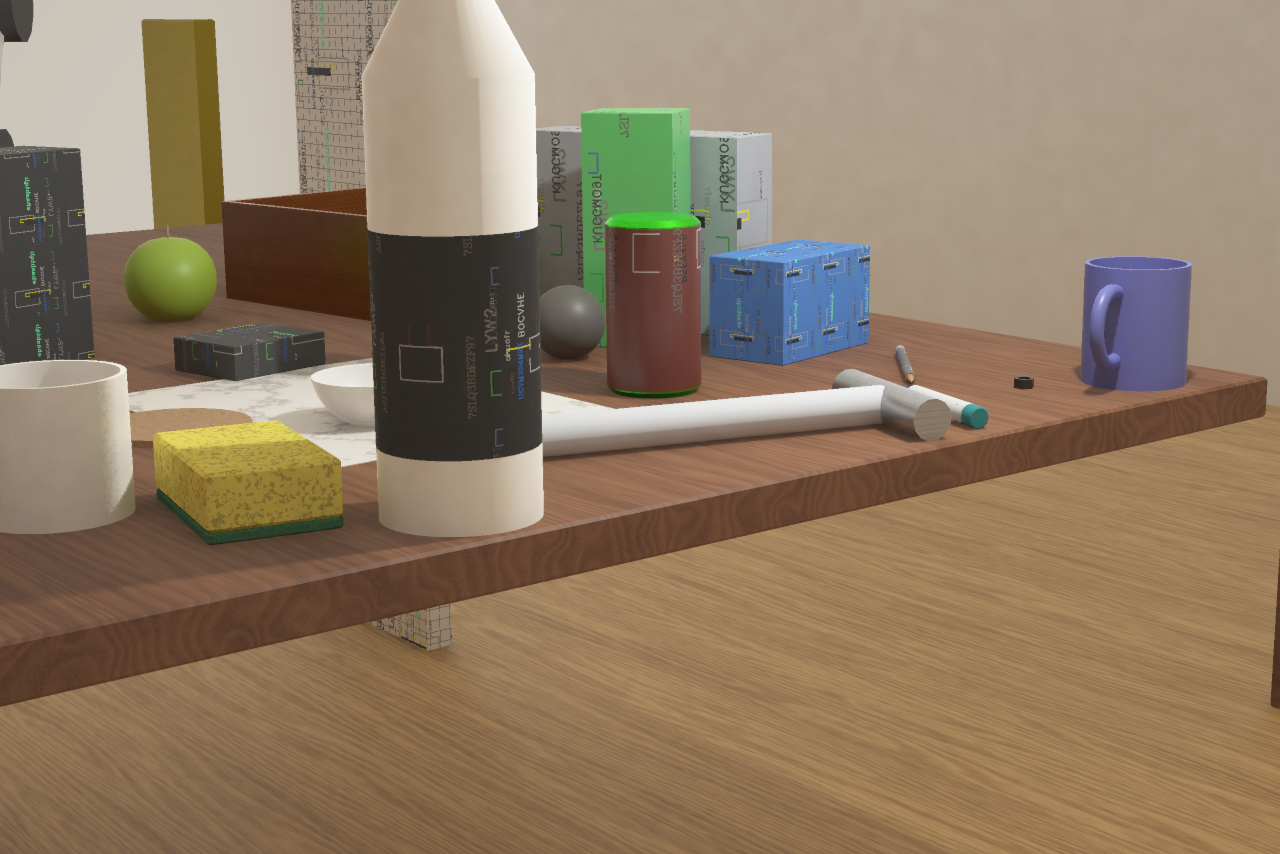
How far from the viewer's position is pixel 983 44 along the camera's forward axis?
4.916m

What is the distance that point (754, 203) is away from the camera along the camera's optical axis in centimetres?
160.0

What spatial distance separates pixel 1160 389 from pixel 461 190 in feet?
1.977

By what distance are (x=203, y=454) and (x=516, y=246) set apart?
202mm

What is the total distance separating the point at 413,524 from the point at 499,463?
55 millimetres

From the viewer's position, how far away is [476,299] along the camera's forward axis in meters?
0.997

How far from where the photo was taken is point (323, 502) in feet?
3.388

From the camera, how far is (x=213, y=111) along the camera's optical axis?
4117mm

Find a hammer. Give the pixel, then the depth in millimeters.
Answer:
[749,417], 1227 millimeters

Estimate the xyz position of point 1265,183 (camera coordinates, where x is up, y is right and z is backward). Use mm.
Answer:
(534, 1372, -4356)

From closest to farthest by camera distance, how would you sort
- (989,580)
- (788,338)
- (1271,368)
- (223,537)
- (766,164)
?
1. (223,537)
2. (788,338)
3. (766,164)
4. (989,580)
5. (1271,368)

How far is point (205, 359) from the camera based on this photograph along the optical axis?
1.458m

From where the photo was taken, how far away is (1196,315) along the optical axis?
14.908ft

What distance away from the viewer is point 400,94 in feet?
3.209

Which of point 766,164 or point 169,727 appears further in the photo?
point 169,727

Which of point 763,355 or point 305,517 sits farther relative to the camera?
point 763,355

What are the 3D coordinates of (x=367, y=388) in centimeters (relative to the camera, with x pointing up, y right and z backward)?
(2.4, -17.2, -125.3)

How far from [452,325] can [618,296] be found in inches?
14.61

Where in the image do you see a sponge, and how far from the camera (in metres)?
(248, 481), 1.012 metres
